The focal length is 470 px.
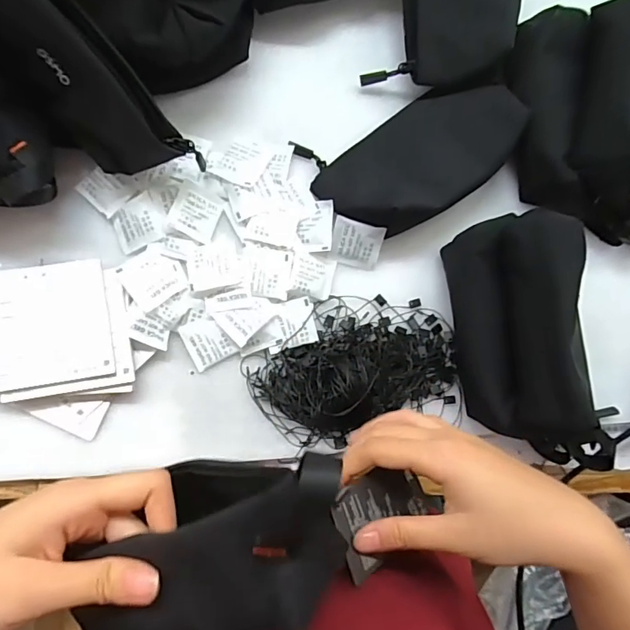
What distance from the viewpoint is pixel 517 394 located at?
0.36 metres

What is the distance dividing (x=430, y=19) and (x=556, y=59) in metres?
0.12

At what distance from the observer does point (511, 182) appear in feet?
1.42

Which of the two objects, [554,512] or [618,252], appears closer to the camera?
[554,512]

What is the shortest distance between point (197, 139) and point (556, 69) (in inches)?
12.38

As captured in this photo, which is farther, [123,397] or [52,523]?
[123,397]

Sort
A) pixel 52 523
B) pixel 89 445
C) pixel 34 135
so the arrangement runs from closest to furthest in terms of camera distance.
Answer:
pixel 52 523 < pixel 34 135 < pixel 89 445

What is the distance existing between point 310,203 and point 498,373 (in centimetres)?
20.8

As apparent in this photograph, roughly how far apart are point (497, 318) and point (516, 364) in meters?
0.04

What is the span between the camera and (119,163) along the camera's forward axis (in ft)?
1.19

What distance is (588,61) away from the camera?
15.98 inches

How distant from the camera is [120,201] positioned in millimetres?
391

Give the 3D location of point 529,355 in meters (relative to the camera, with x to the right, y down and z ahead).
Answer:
(0.163, 0.030, 0.355)

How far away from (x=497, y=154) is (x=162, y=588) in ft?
1.28

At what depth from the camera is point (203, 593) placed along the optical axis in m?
0.20

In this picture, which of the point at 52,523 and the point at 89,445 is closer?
the point at 52,523

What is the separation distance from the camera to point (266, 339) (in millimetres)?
393

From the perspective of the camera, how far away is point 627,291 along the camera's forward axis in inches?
16.75

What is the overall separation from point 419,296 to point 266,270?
0.14 m

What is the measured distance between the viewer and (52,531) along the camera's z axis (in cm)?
21.5

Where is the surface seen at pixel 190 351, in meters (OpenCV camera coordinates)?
(-0.103, 0.030, 0.389)

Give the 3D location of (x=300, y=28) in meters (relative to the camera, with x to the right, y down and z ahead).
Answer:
(-0.013, -0.265, 0.434)

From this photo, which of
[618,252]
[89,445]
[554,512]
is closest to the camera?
[554,512]
